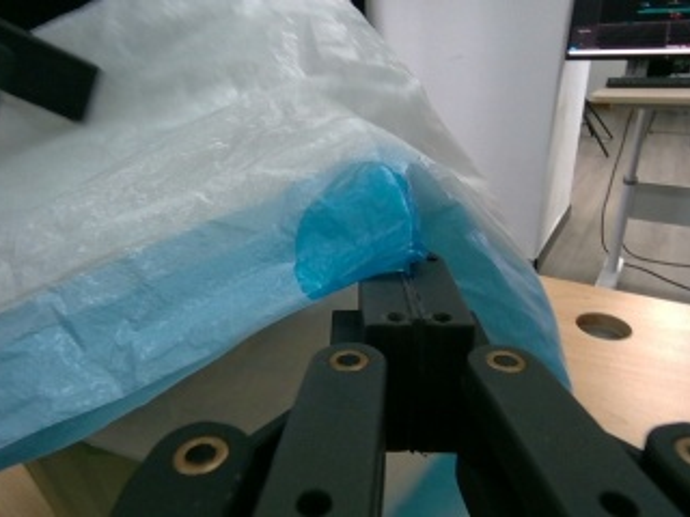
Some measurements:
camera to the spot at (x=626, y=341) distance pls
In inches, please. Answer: 17
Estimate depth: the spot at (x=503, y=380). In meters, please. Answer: 0.07
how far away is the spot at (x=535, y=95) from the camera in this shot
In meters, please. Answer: 1.63
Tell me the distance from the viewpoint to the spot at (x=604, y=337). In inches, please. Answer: 17
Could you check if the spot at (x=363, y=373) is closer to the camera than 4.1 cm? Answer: No.
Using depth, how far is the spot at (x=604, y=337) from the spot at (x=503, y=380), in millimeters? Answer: 433
